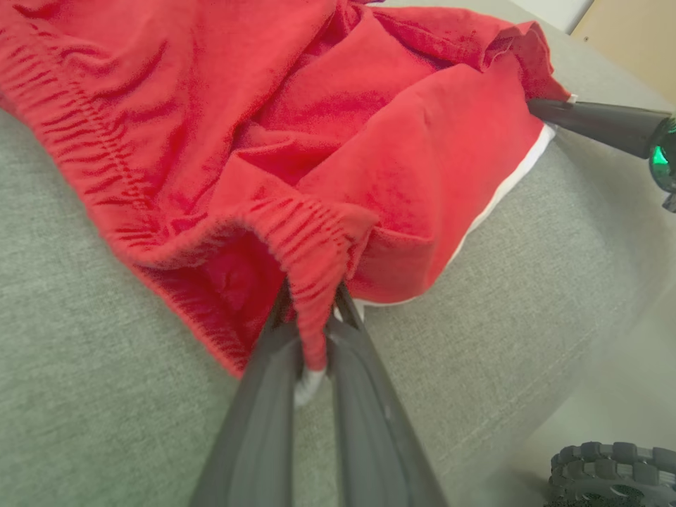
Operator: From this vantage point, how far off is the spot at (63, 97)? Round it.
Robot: Approx. 0.11 m
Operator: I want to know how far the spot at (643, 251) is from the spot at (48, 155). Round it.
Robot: Approx. 0.33 m
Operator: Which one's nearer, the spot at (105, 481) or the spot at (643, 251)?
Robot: The spot at (105, 481)
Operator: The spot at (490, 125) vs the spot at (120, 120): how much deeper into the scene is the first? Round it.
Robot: Approx. 0.10 m
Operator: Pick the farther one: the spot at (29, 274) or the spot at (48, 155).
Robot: The spot at (48, 155)
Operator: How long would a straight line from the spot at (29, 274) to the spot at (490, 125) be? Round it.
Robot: Approx. 0.24 m
